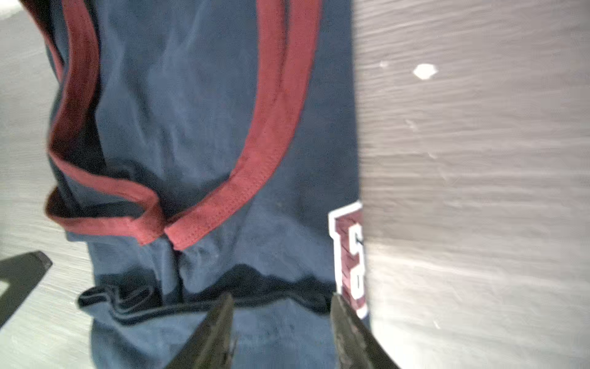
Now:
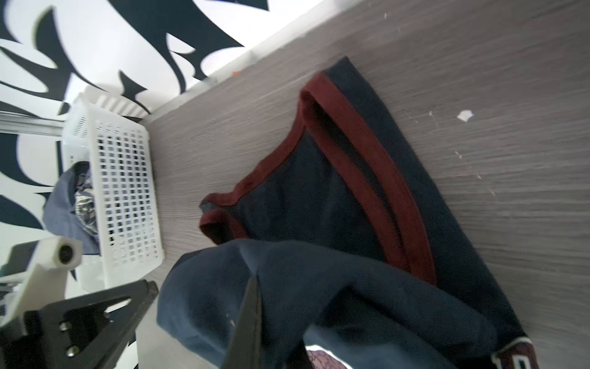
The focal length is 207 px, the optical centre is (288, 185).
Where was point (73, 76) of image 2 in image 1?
out of view
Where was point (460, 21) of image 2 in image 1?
out of view
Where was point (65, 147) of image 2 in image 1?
out of view
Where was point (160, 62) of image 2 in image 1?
out of view
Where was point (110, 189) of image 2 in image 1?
out of view
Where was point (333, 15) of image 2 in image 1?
out of view
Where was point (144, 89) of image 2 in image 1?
out of view
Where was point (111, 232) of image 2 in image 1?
out of view
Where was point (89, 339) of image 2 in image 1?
out of view
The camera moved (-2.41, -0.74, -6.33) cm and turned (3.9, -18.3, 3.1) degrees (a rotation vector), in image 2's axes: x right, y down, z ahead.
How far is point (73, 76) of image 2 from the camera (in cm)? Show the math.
Same point in image 1: out of view, so can't triangulate
Estimated depth ~ 33.9 cm
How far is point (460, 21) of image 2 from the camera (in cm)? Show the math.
Same point in image 1: out of view, so can't triangulate
Estimated depth ~ 14.2 cm
